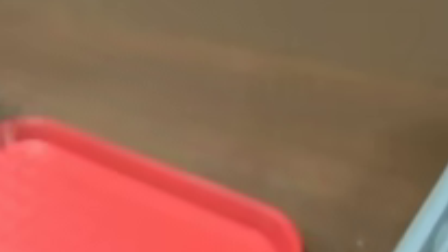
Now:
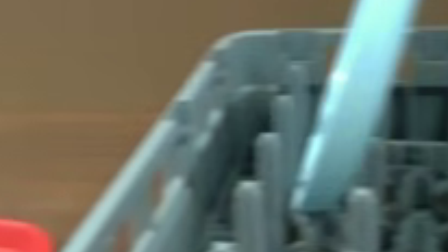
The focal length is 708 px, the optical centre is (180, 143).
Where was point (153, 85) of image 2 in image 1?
[422, 54]
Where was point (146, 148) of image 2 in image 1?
[437, 198]
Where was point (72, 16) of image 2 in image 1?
out of view
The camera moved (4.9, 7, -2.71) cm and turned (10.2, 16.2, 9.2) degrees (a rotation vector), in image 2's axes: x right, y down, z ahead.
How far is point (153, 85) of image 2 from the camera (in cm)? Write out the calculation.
Same point in image 1: (422, 54)
Lens distortion: small
With the camera's turn undone = (422, 54) rotated by (-10.2, -16.2, -9.2) degrees = (206, 162)
Shift in y = 162 - 85 = 77 px
Pixels from centre = 162 - 143 = 19 px
Depth = (focal length * move down - pixels from centre * move ahead) / shift = (708 * 7 - 19 * (-2.71)) / 77 = (4956 - (-51.49)) / 77 = 5007.49 / 77 = 65.0 cm
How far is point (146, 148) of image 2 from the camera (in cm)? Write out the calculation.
Same point in image 1: (437, 198)
Lens distortion: small
With the camera's turn undone = (437, 198) rotated by (-10.2, -16.2, -9.2) degrees = (245, 296)
Shift in y = 296 - 148 = 148 px
Pixels from centre = 296 - 143 = 153 px
Depth = (focal length * move down - pixels from centre * move ahead) / shift = (708 * 7 - 153 * (-2.71)) / 148 = (4956 - (-414.63)) / 148 = 5370.63 / 148 = 36.3 cm
